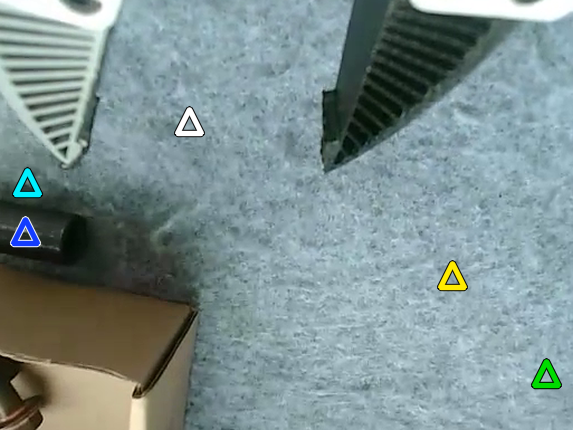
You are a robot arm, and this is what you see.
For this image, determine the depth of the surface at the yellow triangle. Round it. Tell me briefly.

Somewhere near 17cm.

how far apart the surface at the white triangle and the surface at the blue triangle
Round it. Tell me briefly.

Around 7cm.

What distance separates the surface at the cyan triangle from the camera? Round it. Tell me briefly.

Around 18cm.

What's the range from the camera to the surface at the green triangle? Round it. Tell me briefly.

Maybe 18cm.

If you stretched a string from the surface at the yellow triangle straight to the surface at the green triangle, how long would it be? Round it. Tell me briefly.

I get 5cm.

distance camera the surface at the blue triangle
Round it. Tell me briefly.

Its depth is about 17cm.

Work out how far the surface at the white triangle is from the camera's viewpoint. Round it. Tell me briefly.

Approximately 17cm.

